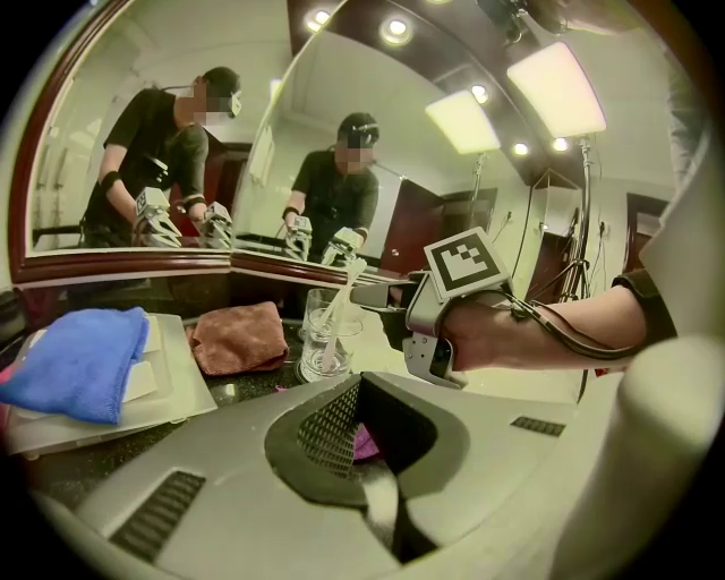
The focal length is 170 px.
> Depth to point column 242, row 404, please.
about 6 cm
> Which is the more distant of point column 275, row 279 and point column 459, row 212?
point column 459, row 212
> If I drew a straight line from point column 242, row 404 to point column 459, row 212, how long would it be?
about 239 cm
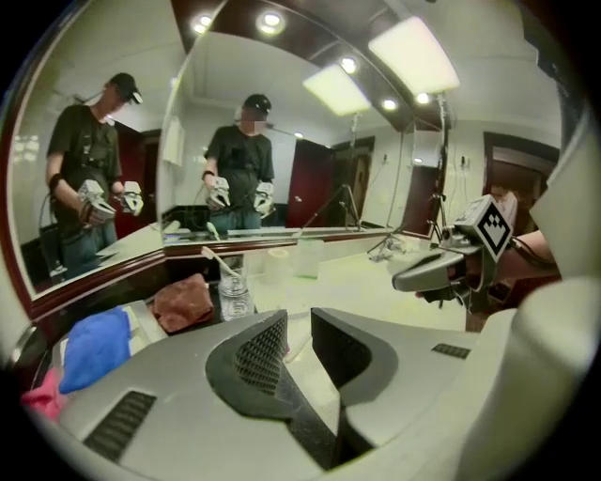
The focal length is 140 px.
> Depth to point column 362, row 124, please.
about 138 cm
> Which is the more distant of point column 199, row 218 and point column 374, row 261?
point column 199, row 218
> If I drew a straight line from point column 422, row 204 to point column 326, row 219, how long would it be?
about 137 cm
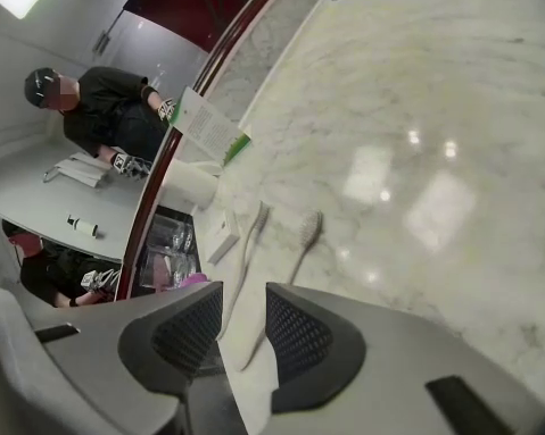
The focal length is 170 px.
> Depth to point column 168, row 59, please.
about 127 cm
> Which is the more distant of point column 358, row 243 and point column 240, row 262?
point column 240, row 262
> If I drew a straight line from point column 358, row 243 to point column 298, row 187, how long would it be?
about 8 cm
